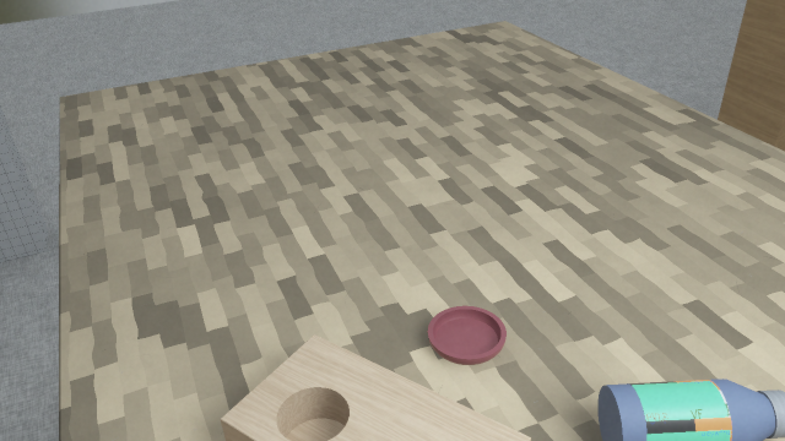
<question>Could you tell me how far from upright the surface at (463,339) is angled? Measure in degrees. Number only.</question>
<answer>90</answer>
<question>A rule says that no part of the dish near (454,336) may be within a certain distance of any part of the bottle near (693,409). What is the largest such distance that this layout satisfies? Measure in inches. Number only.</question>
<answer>3.3</answer>
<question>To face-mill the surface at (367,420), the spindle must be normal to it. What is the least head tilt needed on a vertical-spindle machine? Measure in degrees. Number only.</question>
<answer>0</answer>
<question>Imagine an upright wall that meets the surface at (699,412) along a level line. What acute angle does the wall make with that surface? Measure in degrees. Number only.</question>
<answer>59</answer>
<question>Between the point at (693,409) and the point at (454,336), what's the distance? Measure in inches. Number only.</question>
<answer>7.3</answer>
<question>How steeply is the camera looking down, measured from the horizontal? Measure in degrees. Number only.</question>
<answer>33</answer>
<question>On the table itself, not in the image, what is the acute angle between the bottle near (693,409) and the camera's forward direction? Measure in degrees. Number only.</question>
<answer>89</answer>
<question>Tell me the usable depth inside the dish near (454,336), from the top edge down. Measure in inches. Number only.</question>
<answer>0.3</answer>
